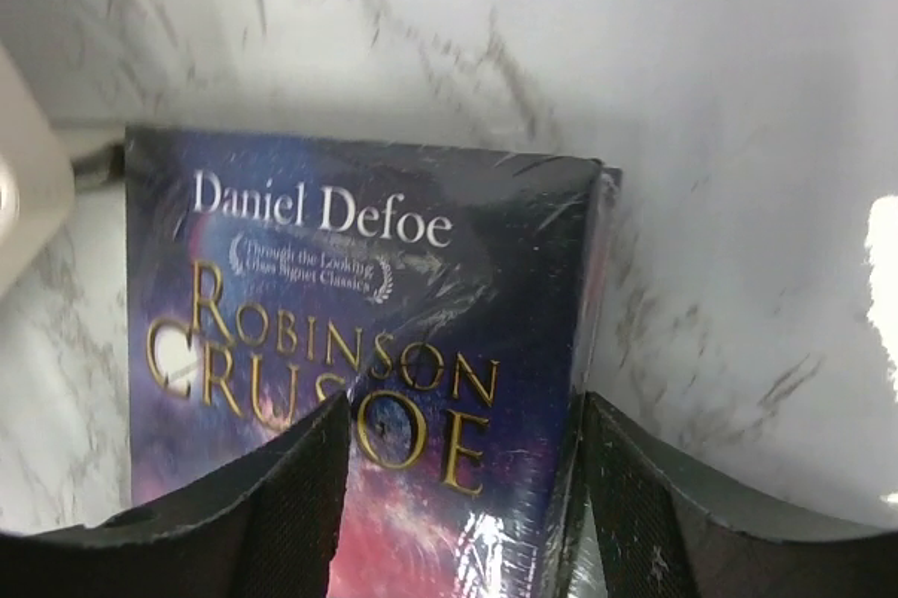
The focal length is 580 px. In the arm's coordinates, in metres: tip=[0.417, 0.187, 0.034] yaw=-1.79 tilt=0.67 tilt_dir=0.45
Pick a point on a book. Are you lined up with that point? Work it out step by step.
Book: pixel (414, 278)
Going straight down, the gripper lands at: (466, 405)
Gap right in the picture ≈ -0.003 m
Gap up in the picture ≈ 0.038 m
Picture right, in the arm's axes = (cos(yaw), sin(yaw)) = (cos(-1.79), sin(-1.79)) = (-0.217, -0.976)
Picture up, in the arm's axes = (-sin(yaw), cos(yaw)) = (0.976, -0.217)
Move = gap right * picture right + gap up * picture up = -0.003 * (-0.217, -0.976) + 0.038 * (0.976, -0.217) = (0.038, -0.005) m
Goal = tip + move = (0.417, 0.187) + (0.038, -0.005) = (0.455, 0.182) m
Length of the move = sqrt(0.038^2 + (-0.005)^2) = 0.038 m
Lined up (within 0.02 m)? 0.038 >= 0.02, so no
